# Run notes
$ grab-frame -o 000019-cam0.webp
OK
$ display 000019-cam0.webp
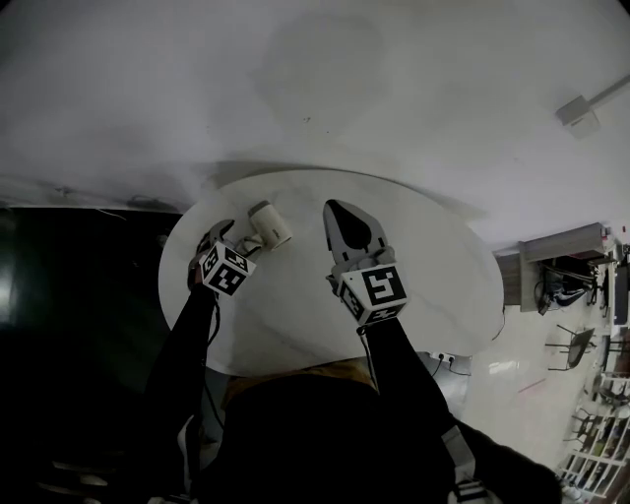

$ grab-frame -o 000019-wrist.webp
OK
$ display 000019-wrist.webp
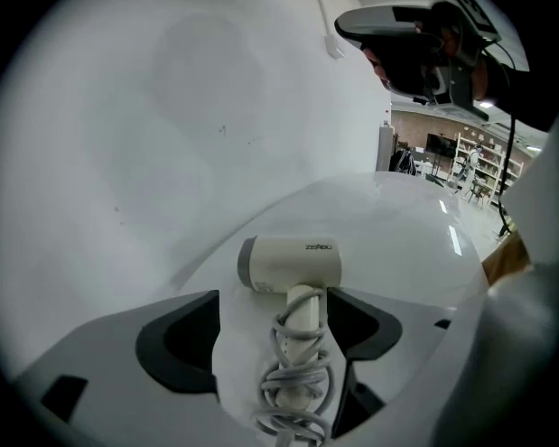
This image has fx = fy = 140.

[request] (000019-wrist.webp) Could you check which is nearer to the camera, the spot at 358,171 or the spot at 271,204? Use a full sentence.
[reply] Between the spot at 271,204 and the spot at 358,171, the nearer to the camera turns out to be the spot at 271,204.
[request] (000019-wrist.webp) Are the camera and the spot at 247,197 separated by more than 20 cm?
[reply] yes
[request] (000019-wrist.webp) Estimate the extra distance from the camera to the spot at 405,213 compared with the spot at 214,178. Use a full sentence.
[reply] The spot at 405,213 is more remote from the camera than the spot at 214,178 by 4.4 cm.
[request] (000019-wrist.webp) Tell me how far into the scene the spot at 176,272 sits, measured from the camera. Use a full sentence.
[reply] The camera depth at the spot at 176,272 is 27.3 cm.
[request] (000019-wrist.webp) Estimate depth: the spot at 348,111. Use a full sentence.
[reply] The camera sees the spot at 348,111 at a depth of 51.5 cm.
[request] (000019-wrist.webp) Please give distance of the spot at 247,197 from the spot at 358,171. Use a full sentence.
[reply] From the spot at 247,197 to the spot at 358,171 it is 73.2 cm.
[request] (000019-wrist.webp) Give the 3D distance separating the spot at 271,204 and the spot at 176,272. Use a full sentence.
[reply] The spot at 271,204 and the spot at 176,272 sit about 32.8 cm from each other.
